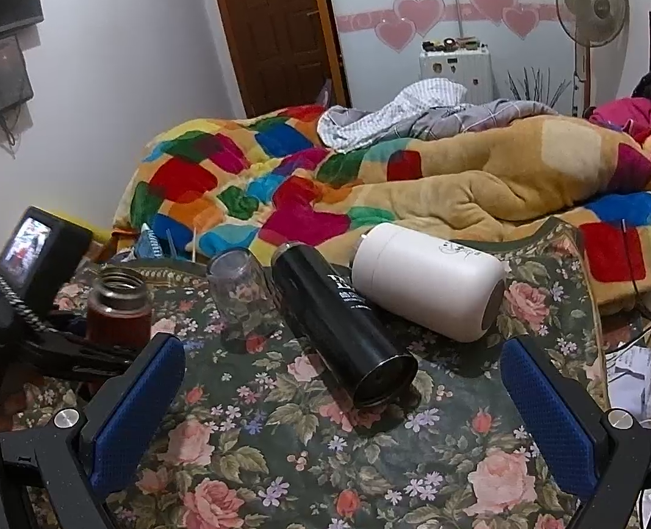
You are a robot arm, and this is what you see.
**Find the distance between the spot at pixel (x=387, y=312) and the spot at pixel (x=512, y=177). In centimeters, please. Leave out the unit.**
40.1

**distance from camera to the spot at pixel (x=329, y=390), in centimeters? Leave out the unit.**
33.3

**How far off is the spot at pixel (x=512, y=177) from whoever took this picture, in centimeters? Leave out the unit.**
60.4

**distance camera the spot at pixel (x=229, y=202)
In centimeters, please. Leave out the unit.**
86.0

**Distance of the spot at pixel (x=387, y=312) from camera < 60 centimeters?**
yep

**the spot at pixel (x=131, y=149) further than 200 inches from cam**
nope

